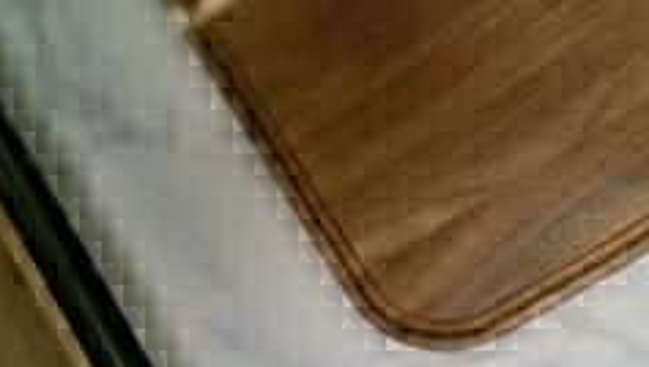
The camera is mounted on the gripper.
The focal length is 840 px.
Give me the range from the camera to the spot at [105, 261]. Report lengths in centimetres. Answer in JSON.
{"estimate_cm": 46.6}

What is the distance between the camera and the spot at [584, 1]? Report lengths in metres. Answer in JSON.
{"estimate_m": 0.414}

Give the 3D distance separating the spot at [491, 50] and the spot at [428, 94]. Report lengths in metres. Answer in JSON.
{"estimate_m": 0.039}

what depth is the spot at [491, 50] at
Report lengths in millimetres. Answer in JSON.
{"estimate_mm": 421}

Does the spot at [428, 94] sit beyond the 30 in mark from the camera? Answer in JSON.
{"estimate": false}

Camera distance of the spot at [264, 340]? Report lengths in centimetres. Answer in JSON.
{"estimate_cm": 44.6}

